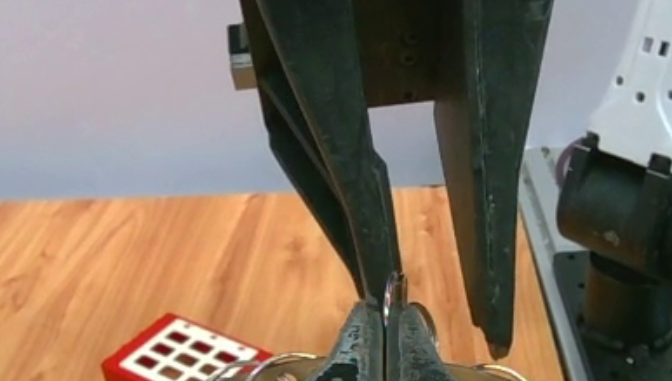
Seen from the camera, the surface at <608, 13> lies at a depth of 72.9 cm.
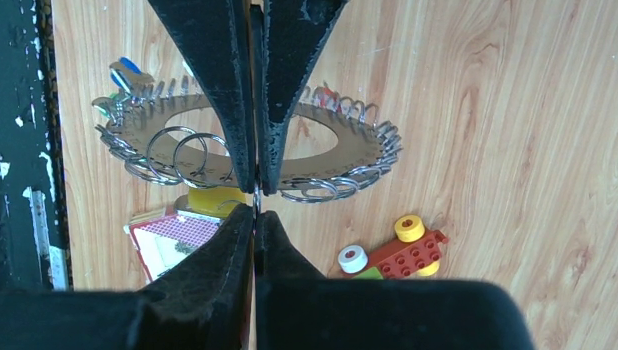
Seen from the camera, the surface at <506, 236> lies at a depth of 48.6 cm.
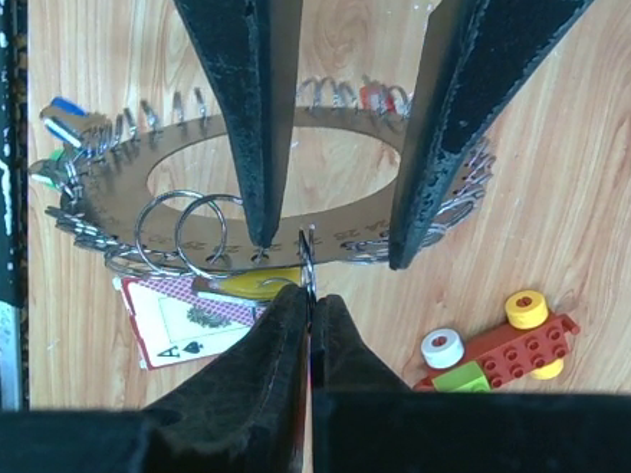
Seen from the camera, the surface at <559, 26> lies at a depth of 8.4 cm.
